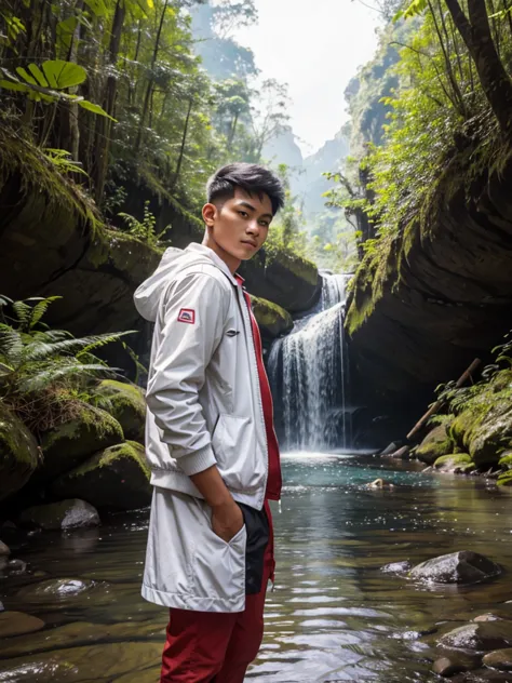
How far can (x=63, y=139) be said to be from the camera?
31.9 ft

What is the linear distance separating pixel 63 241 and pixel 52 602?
22.8 feet

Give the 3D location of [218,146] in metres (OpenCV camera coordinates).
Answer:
(-1.91, -10.00, 27.80)

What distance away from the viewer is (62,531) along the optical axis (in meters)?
5.66

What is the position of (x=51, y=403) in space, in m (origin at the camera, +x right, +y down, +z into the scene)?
(-2.37, 0.72, 6.27)

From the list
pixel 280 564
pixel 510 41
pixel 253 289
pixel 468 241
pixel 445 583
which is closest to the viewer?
pixel 445 583

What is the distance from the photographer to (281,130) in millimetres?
45500

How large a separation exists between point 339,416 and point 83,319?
10.5 m

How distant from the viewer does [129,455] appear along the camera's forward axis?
20.6ft

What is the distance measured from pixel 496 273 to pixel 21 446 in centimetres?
946

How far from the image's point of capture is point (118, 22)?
10.7m

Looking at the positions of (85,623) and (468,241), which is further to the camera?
(468,241)

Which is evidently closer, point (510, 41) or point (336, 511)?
point (336, 511)

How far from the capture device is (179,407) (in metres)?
1.45

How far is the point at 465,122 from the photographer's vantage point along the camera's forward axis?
28.6 feet

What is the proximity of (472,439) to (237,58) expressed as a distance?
78.8 m

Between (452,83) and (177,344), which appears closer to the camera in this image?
(177,344)

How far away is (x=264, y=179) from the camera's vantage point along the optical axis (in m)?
1.88

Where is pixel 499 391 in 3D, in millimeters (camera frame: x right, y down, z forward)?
(4994, 1030, 11109)

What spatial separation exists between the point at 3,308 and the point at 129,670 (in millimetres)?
8522

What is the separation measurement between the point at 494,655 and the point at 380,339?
46.7 ft

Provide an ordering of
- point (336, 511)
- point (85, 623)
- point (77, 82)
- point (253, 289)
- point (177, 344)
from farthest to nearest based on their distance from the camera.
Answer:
point (253, 289), point (336, 511), point (85, 623), point (77, 82), point (177, 344)

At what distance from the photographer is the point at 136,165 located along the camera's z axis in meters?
14.4
